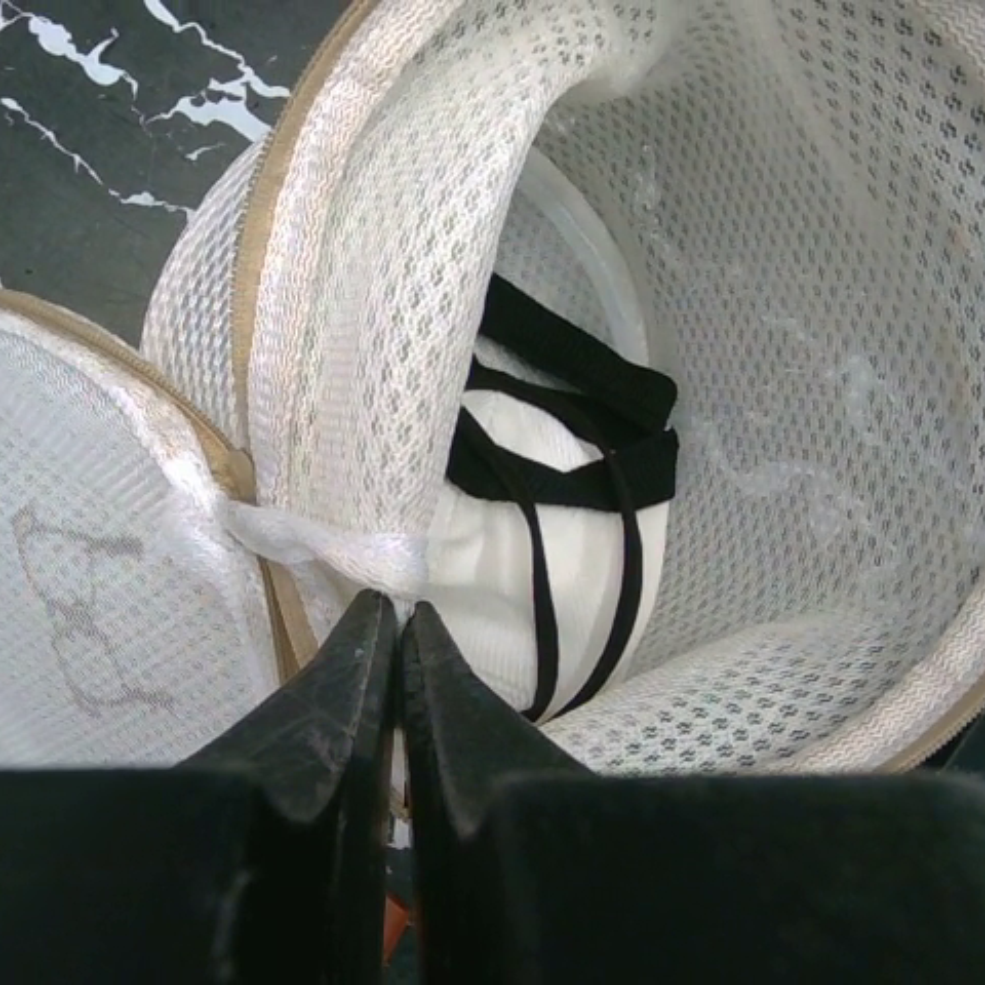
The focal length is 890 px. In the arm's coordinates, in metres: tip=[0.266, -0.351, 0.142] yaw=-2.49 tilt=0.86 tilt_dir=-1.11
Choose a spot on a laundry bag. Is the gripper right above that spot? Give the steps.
Laundry bag: at (698, 247)
Spot straight below the gripper: (318, 547)
Offset right in the picture ≈ 0.090 m
Offset up in the picture ≈ 0.081 m
Picture right, in the arm's axes = (cos(yaw), sin(yaw)) = (cos(-2.49), sin(-2.49)) = (-0.795, -0.606)
Picture up, in the arm's axes = (-sin(yaw), cos(yaw)) = (0.606, -0.795)
Move = offset right × picture right + offset up × picture up = 0.090 × (-0.795, -0.606) + 0.081 × (0.606, -0.795) = (-0.022, -0.119) m
Goal = tip + move = (0.266, -0.351) + (-0.022, -0.119) = (0.244, -0.470) m
Distance to move = √((-0.022)² + (-0.119)²) = 0.121 m
Lined up (within 0.02 m)? 0.121 ≥ 0.02, so no
